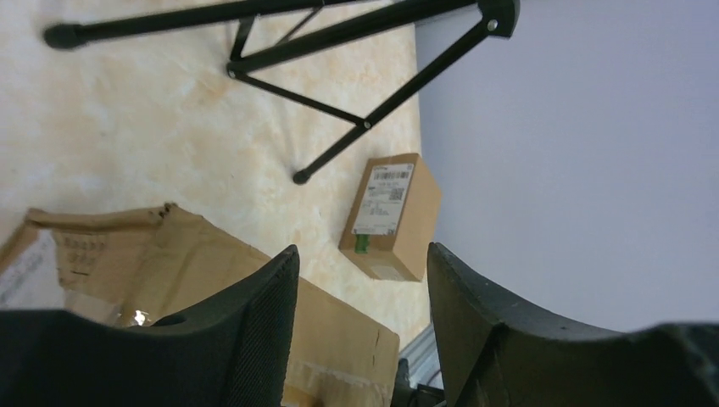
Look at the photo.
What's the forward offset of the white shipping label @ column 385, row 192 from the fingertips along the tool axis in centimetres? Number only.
31
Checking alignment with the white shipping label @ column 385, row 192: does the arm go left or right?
right
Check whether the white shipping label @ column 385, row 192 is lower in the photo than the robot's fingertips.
no
